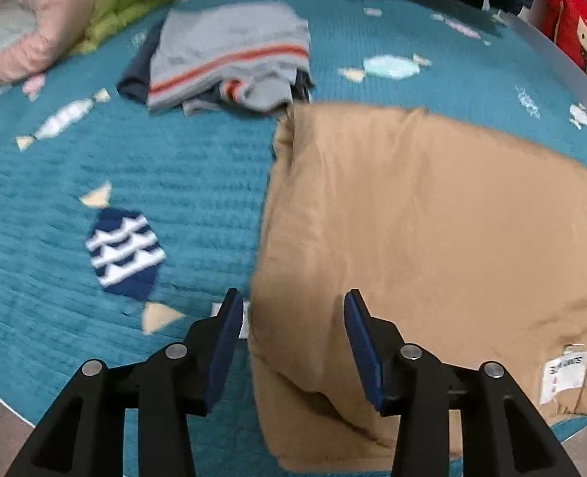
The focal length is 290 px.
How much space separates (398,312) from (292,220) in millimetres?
73

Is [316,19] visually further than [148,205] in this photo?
Yes

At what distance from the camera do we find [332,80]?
1.080 feet

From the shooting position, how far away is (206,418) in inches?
6.10

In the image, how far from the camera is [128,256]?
8.26 inches

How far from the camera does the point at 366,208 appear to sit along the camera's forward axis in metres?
0.156

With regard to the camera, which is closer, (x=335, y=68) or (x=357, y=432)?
(x=357, y=432)

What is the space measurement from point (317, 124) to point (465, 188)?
0.106 metres

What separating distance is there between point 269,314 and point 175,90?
281 millimetres

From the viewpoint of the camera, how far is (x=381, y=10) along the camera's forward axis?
19.83 inches

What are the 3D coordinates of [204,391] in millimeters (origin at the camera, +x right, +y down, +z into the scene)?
(-23, 40, 65)

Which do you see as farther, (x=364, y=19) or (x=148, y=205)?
(x=364, y=19)

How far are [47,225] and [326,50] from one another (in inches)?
17.22

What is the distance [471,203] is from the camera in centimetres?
16.1

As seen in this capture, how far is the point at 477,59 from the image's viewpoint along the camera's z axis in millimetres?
414

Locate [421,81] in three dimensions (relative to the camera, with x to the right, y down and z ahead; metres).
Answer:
(0.185, -0.224, 0.344)

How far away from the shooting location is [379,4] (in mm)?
531

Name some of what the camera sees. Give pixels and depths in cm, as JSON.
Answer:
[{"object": "folded tan fabric garment", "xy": [434, 249], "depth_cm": 14.9}, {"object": "grey striped folded garment", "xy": [231, 56], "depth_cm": 27.9}, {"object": "teal ribbed bed cover", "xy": [174, 182], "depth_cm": 24.6}]
